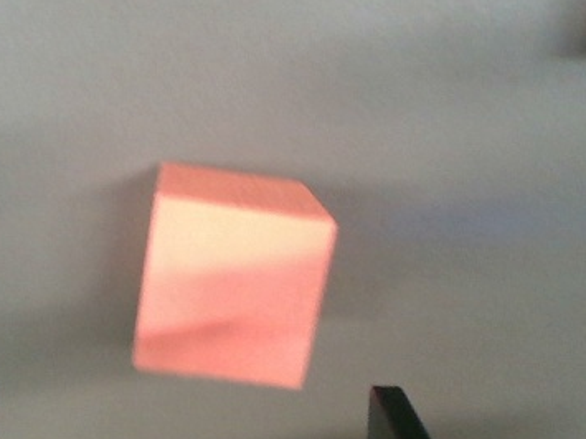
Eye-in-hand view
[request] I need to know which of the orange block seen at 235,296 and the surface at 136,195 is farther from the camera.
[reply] the surface at 136,195
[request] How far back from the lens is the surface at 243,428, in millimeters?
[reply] 297 millimetres
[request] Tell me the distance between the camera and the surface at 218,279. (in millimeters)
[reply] 209 millimetres
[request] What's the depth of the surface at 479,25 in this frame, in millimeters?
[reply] 263 millimetres
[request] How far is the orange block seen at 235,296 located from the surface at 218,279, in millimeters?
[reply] 8 millimetres
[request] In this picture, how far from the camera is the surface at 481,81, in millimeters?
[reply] 270 millimetres
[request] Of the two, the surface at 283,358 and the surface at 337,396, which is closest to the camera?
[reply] the surface at 283,358
